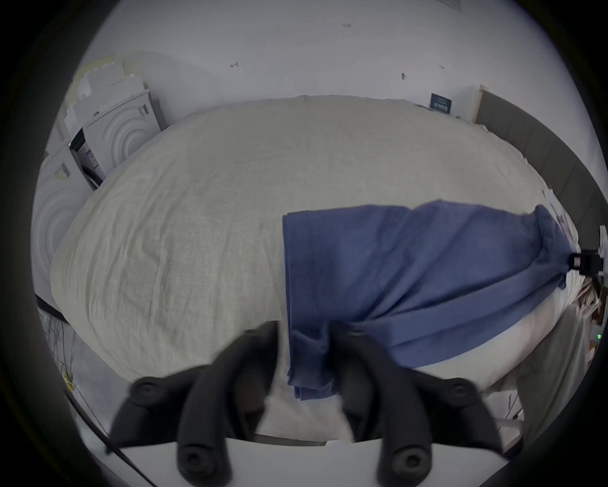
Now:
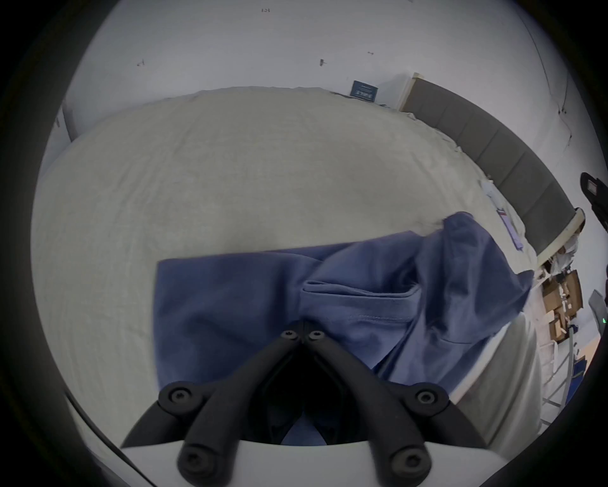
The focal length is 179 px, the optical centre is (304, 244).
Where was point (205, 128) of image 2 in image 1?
[357, 126]
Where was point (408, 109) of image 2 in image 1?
[480, 121]
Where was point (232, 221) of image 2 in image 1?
[426, 187]
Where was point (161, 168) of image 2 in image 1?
[347, 147]
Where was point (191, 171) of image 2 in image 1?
[378, 154]
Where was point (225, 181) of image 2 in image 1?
[407, 165]
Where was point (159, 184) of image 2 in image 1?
[356, 156]
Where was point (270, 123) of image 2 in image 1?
[403, 131]
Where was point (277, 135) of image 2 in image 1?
[415, 141]
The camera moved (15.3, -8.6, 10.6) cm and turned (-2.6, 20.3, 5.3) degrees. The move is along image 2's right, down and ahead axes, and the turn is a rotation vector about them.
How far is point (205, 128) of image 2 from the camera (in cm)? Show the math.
Same point in image 1: (357, 126)
Lens distortion: too large to triangulate
Depth by eye ≈ 25.3 cm
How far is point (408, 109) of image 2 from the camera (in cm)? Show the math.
Same point in image 1: (480, 121)
Lens distortion: too large to triangulate
Depth by eye ≈ 79.1 cm
